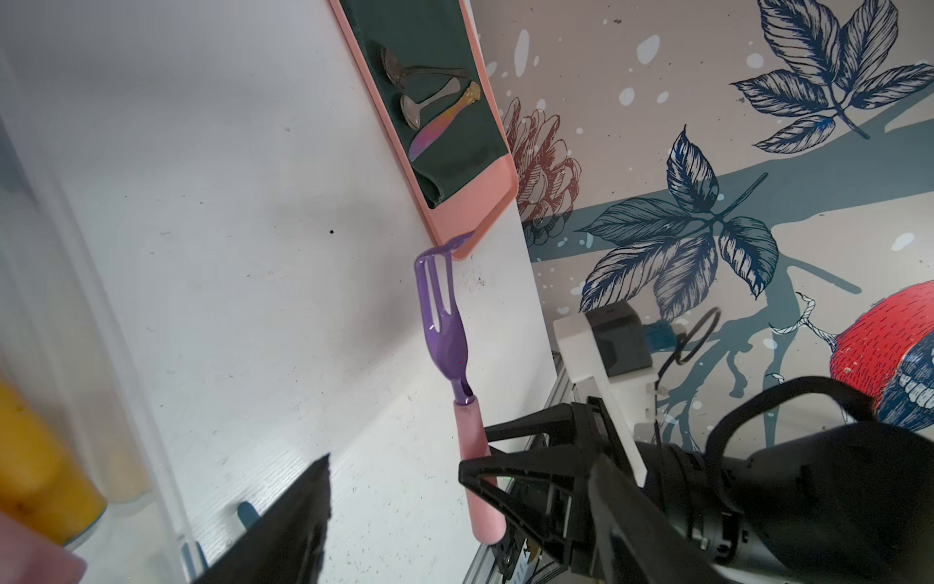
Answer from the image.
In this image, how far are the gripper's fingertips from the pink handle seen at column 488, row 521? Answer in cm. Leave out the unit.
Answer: 14.2
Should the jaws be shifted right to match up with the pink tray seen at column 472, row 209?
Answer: Yes
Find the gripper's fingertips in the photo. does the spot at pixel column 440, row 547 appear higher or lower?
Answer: Lower
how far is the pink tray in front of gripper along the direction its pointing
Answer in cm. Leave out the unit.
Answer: 40.8
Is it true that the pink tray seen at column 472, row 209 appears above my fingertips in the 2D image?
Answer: Yes
